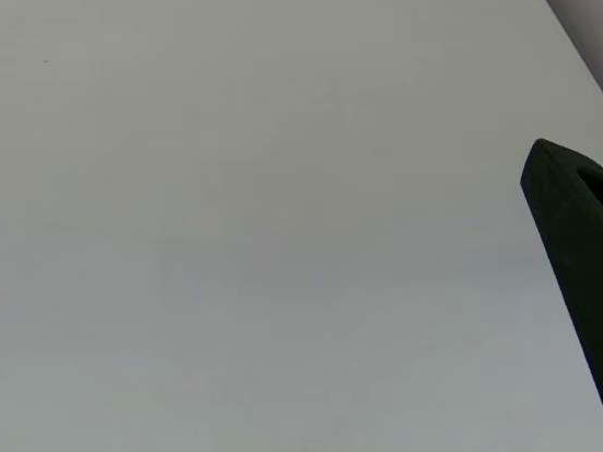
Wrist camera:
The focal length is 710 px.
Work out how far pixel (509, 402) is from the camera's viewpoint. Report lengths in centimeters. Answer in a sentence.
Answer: I'd estimate 33.0 cm.
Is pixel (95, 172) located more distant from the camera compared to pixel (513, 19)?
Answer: no
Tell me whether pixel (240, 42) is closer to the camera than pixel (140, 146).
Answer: no
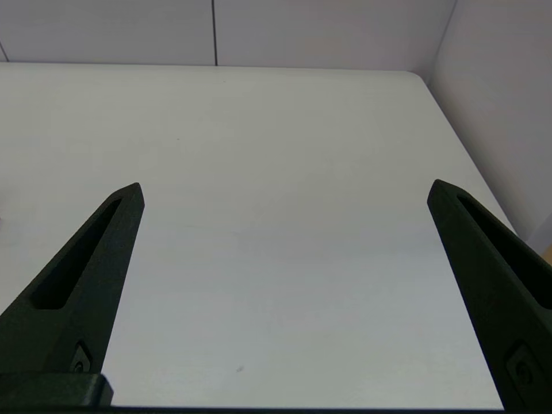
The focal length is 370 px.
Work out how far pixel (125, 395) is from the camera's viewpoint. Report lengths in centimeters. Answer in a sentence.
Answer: I'd estimate 25.8 cm.
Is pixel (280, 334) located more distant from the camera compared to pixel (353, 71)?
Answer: no
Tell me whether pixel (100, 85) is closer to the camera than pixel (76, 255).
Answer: no
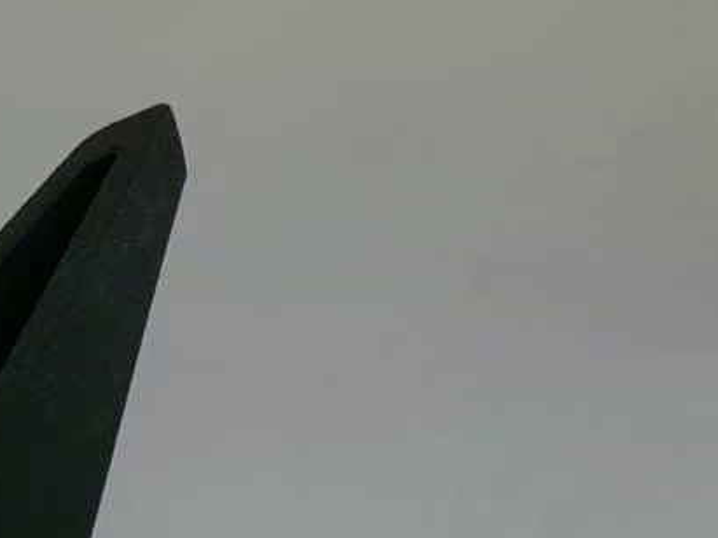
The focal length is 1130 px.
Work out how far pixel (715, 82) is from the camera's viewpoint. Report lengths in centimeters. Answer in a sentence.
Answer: I'd estimate 42.0 cm.
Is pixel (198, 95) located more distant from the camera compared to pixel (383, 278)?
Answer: yes
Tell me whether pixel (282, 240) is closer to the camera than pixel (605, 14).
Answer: yes
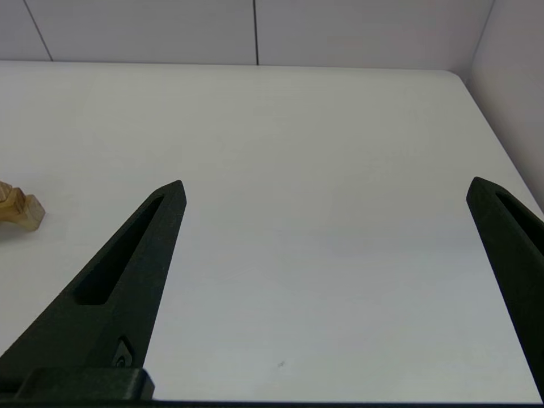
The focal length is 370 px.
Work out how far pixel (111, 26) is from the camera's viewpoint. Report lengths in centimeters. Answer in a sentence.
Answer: I'd estimate 63.0 cm.
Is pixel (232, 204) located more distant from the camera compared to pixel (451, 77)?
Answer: no
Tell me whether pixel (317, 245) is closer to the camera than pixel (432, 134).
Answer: yes
